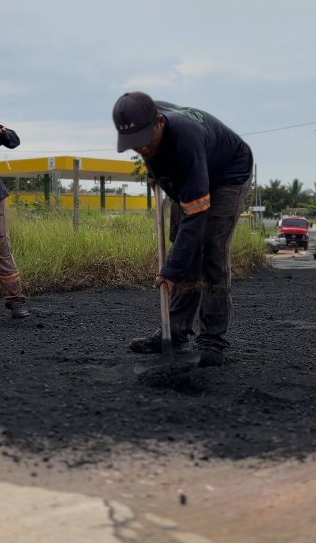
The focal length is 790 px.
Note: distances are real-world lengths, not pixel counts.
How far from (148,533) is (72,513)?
239mm

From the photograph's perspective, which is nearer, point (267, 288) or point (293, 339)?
point (293, 339)

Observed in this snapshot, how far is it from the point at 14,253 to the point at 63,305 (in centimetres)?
177

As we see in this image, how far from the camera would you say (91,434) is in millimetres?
2881

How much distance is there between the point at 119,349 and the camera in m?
4.69

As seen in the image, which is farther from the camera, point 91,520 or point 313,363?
point 313,363

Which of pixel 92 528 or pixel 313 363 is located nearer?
pixel 92 528

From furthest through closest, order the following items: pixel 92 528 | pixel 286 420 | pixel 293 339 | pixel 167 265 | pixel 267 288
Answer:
pixel 267 288, pixel 293 339, pixel 167 265, pixel 286 420, pixel 92 528

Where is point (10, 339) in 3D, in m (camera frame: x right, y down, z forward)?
(-0.97, 0.45, 5.17)

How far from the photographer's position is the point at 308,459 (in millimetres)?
2714

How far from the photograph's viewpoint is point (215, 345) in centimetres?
432

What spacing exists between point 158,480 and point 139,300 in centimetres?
570

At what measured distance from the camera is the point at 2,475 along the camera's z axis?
2440 mm

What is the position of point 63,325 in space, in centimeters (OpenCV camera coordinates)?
(-72, 41, 593)

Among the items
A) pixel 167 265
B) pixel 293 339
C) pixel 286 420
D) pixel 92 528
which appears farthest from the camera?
pixel 293 339

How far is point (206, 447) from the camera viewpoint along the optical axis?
110 inches

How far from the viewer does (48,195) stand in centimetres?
1522

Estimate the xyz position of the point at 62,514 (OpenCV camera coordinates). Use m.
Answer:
(-0.26, 0.67, 2.15)

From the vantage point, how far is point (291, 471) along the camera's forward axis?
102 inches

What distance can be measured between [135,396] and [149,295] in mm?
5379

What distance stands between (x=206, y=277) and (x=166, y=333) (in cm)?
52

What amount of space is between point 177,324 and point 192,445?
1584 mm

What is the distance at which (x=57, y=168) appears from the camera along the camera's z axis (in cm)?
3068
